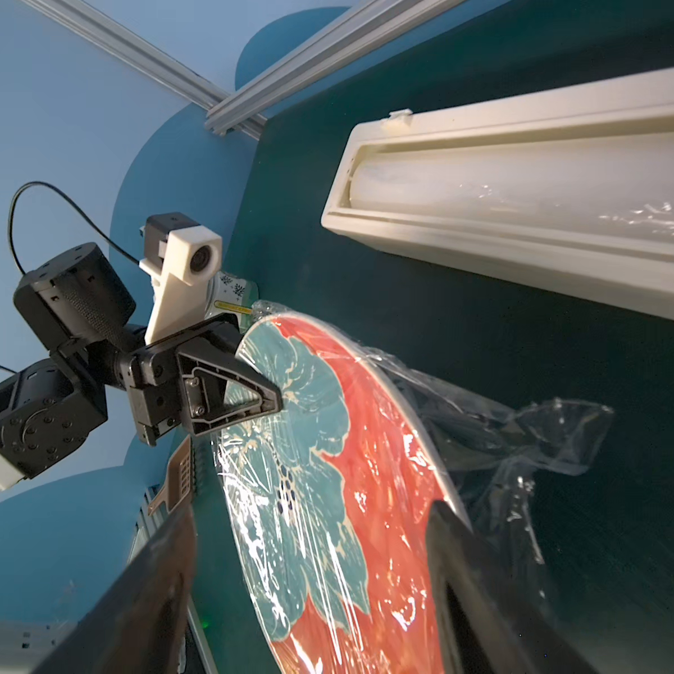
What direction, left or right, puts the gripper in line with the plastic wrap at pixel (333, 473)?
Answer:
Right
What advance is still needed to bring the fingertips level with the plastic wrap at pixel (333, 473)?
Answer:
About 3.3 inches
